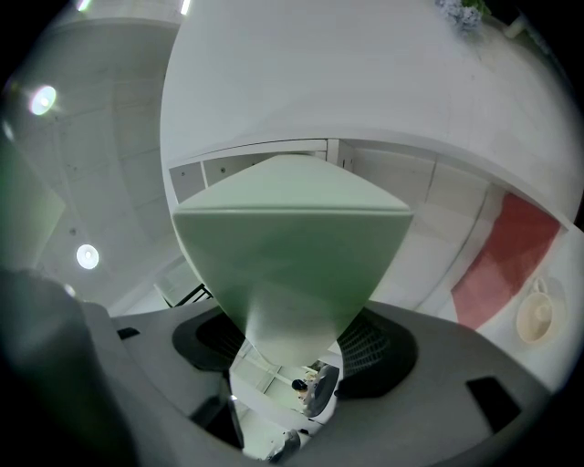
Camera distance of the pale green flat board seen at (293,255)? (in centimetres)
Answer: 4.0
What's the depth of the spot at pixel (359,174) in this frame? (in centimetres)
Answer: 35.8
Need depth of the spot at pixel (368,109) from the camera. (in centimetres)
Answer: 24.3
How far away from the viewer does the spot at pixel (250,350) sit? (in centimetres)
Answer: 224.3
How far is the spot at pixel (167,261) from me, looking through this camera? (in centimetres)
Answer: 263.1
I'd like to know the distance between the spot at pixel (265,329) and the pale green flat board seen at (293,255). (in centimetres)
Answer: 5.5
